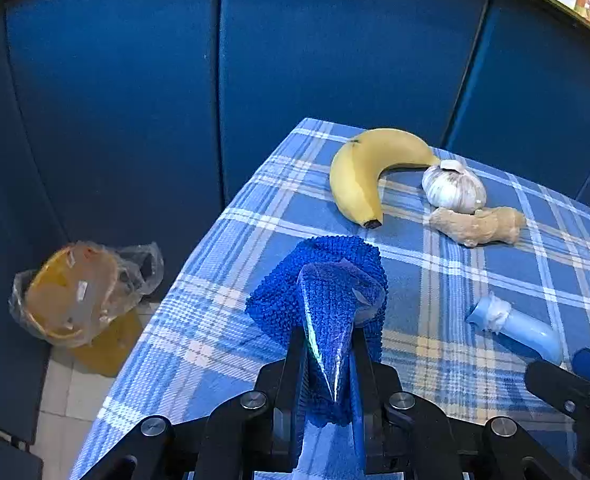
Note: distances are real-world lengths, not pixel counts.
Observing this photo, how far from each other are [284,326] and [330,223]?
0.378ft

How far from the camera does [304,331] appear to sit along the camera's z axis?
0.112 meters

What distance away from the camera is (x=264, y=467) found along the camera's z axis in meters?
0.066

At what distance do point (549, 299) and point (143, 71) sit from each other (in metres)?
0.544

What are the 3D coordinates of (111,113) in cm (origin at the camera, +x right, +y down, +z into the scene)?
(-29.2, -19.8, 43.0)

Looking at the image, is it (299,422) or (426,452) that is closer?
(426,452)

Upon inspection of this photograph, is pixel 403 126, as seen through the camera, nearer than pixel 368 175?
No

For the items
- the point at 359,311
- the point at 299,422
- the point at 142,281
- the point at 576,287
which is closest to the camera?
the point at 299,422

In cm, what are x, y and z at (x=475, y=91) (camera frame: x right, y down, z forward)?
(28.6, -24.8, 43.6)

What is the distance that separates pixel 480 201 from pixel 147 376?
0.259 metres

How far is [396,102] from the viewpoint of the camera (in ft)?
1.507

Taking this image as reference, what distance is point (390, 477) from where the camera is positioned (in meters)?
0.113

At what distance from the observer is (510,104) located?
44.8 cm

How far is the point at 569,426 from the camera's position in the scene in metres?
0.118

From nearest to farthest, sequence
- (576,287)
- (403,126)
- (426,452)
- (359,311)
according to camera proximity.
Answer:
(426,452), (359,311), (576,287), (403,126)

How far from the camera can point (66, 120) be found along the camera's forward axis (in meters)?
0.422

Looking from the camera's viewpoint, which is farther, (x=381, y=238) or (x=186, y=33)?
(x=186, y=33)

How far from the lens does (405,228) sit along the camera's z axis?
23.3 centimetres

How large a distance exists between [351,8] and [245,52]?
0.511ft

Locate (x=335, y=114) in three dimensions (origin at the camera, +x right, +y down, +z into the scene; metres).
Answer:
(0.058, -0.192, 0.472)

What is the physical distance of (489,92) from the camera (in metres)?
0.436

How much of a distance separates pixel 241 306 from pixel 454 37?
0.472 meters

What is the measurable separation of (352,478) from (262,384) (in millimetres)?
74
